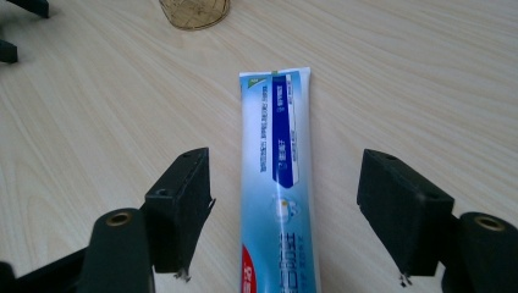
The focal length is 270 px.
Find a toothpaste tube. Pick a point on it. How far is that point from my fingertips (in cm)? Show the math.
Where the fingertips would meet: at (279, 166), depth ≈ 11.2 cm
Toothpaste tube: at (279, 260), depth ≈ 12.3 cm
Ahead = object depth - fingertip depth = 12.3 - 11.2 = 1.1 cm
Right of the fingertips ≈ 0.1 cm
Down from the fingertips ≈ 4.5 cm
Distance = √(ahead² + right² + down²) = √(1.1² + 0.1² + 4.5²) = 4.6 cm
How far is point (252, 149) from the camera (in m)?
0.163
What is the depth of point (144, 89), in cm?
23.6
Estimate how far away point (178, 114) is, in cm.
21.6
